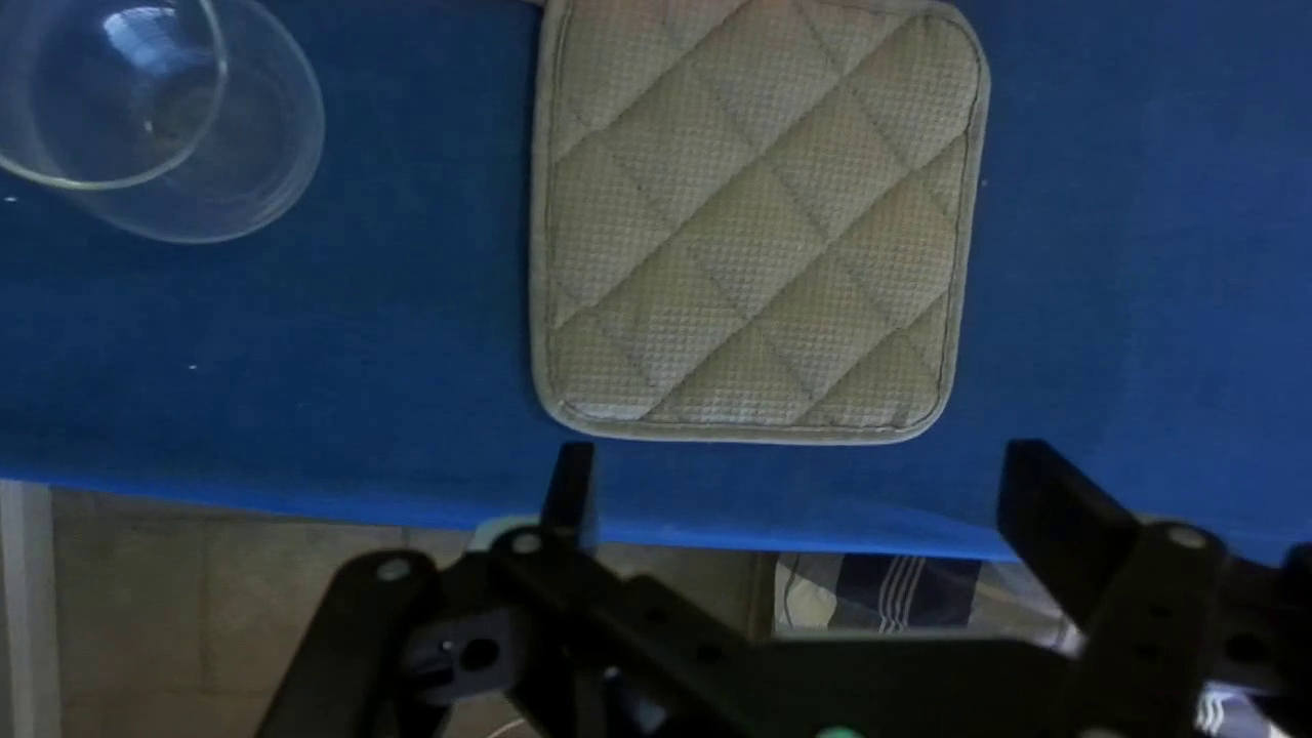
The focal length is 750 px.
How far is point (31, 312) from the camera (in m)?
0.294
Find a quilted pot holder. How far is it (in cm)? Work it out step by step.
Pixel: (759, 219)
Endpoints: (530, 213), (971, 225)
Size in the image = sqrt((971 - 530)**2 + (225 - 213)**2) = 441 px
Actual size ~ 20.9 cm
Distance from the camera = focal length * actual size / size in the image = 750 * 20.9 / 441 = 35.5 cm
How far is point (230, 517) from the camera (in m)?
1.192
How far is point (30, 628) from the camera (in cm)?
112.2
